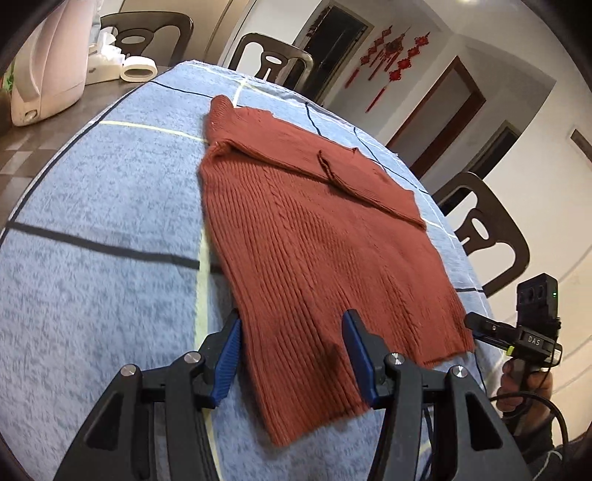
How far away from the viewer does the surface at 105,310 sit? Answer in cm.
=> 8.4cm
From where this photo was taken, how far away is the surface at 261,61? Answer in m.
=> 0.807m
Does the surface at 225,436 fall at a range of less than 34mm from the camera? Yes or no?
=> No
